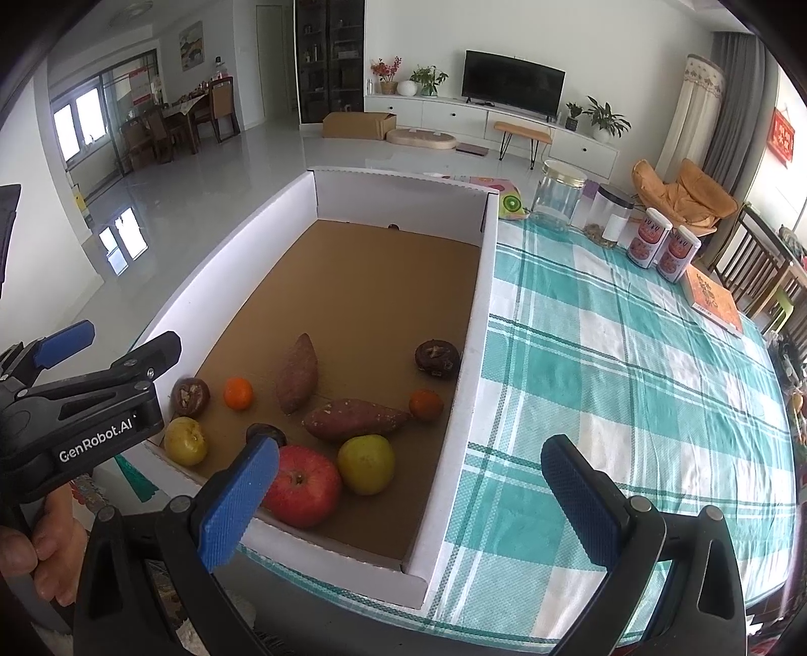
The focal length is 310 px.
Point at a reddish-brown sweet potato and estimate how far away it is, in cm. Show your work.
Pixel: (340, 420)
Opposite edges: (303, 427), (400, 410)
Size in pixels = √((400 - 303)² + (427 - 410)²) = 98 px
True size ≈ 8.8 cm
Distance = focal length · true size / size in pixels = 310 · 8.8 / 98 = 27.8 cm
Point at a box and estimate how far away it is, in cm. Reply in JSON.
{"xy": [340, 124], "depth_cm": 227.0}
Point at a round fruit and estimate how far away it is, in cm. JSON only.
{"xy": [365, 458], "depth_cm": 23.5}
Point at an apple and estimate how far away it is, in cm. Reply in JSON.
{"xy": [303, 493], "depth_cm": 20.3}
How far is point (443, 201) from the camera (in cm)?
43.3
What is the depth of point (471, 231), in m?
0.458
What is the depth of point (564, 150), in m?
2.046
